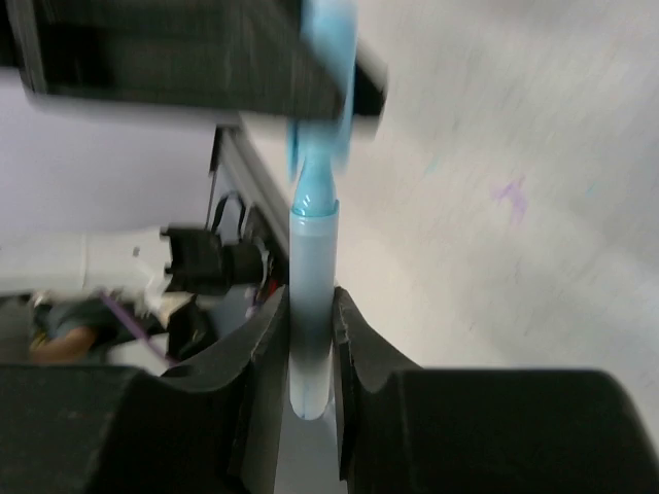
<question>For this image, determine the depth of the light blue pen @ (311, 258). (in meters)</question>
<answer>0.121 m.</answer>
<question>Answer this for the image: point (454, 49) closer to the camera than point (267, 465)?</question>
<answer>No.</answer>
<question>ok so point (460, 344) and point (339, 64), which one is further away from the camera in this shot</question>
<answer>Point (460, 344).</answer>
<question>Give me the depth of point (100, 102). (in meters)</question>
<answer>0.104 m.</answer>
<question>Please determine whether point (494, 303) is closer to the camera than point (588, 252).</question>
<answer>No.</answer>
